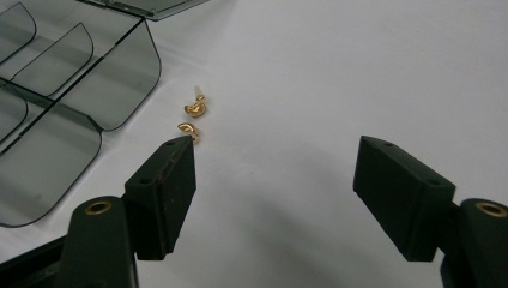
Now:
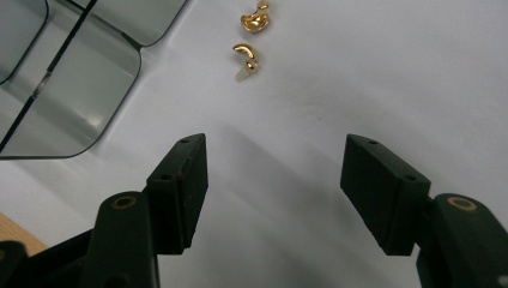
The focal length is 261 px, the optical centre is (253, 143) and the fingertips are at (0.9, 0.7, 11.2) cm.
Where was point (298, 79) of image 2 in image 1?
[232, 146]
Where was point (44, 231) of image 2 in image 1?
out of view
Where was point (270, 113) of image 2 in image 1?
[210, 173]
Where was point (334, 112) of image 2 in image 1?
[264, 166]
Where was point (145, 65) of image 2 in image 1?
[104, 147]
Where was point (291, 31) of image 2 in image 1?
[224, 114]
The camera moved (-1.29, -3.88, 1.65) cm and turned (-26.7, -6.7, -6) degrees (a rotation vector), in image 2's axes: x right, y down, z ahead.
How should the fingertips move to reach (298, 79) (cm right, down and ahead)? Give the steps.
Match in image 1: (232, 146)
Lens distortion: small
With the camera's turn undone = (232, 146) rotated by (26.7, 6.7, 6) degrees = (269, 15)
Shift in y = 15 − 79 = -64 px
Pixels from centre = 15 − 143 = -128 px
Depth = (focal length × move down − pixels from centre × move ahead) / shift = (261 × (-3.88) − (-128) × 1.65) / (-64) = (-1012.68 − (-211.2)) / (-64) = -801.48 / (-64) = 12.5 cm
Right of the camera = (x − centre x) × depth / focal length = (298 − 253) × 12.5 / 261 = 2.2 cm
Down from the camera = (y − centre y) × depth / focal length = (79 − 143) × 12.5 / 261 = -3.1 cm
From the fingertips = (right, down, depth) − fingertips = (2.2, -3.1, 12.5) − (0.9, 0.7, 11.2) = (1.3, -3.8, 1.3) cm
Between the fingers? no
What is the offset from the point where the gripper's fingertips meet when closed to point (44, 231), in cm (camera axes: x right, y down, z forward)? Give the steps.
Match in image 1: out of view, so can't triangulate
Depth by eye ≈ 12.9 cm
Right of the camera = (x − centre x) × depth / focal length = (44 − 253) × 12.9 / 261 = -10.3 cm
Down from the camera = (y − centre y) × depth / focal length = (231 − 143) × 12.9 / 261 = 4.3 cm
From the fingertips = (right, down, depth) − fingertips = (-10.3, 4.3, 12.9) − (0.9, 0.7, 11.2) = (-11.2, 3.6, 1.7) cm
Between the fingers? no
